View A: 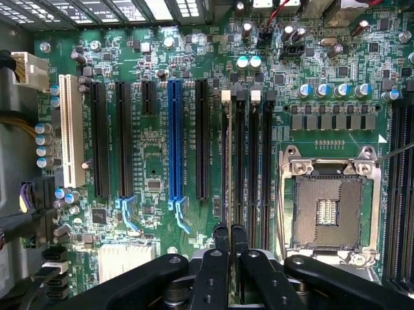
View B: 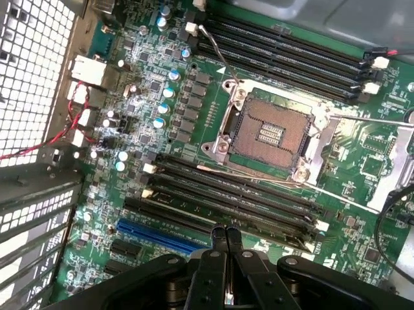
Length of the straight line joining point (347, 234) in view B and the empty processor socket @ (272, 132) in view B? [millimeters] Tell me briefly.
I'd say 112 mm.

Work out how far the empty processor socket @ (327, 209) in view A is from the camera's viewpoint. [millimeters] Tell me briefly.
Around 194 mm.

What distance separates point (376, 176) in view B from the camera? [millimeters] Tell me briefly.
Roughly 216 mm.

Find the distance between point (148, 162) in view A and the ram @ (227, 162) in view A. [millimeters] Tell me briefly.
I get 62 mm.

